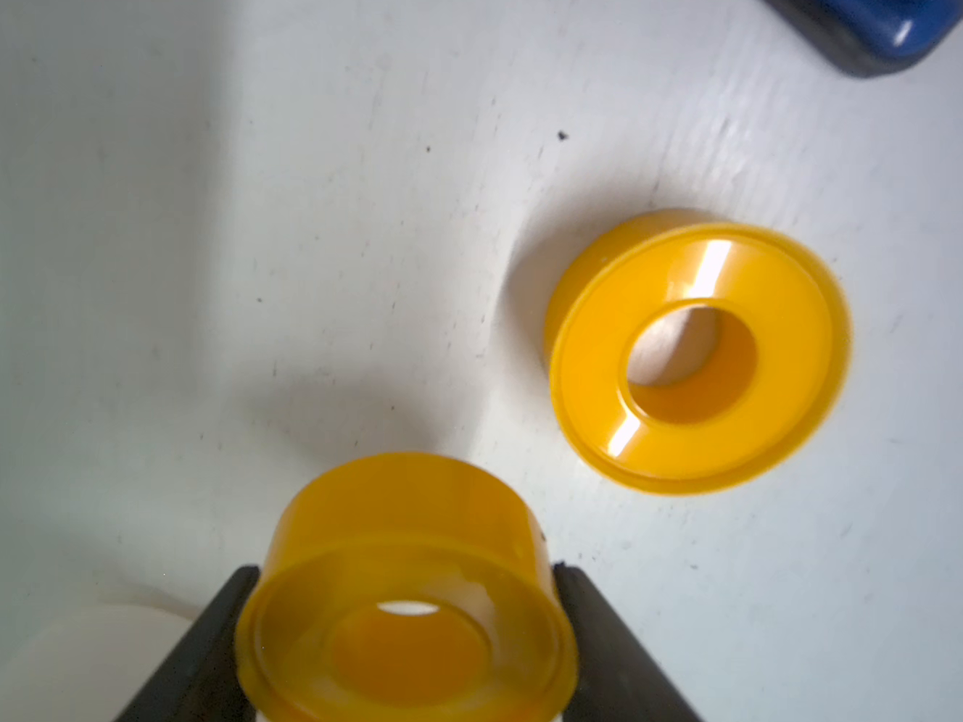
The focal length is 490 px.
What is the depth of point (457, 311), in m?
0.114
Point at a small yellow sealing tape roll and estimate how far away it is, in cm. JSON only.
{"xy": [692, 434], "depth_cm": 10.2}
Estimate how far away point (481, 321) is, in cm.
11.5
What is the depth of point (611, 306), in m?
0.094
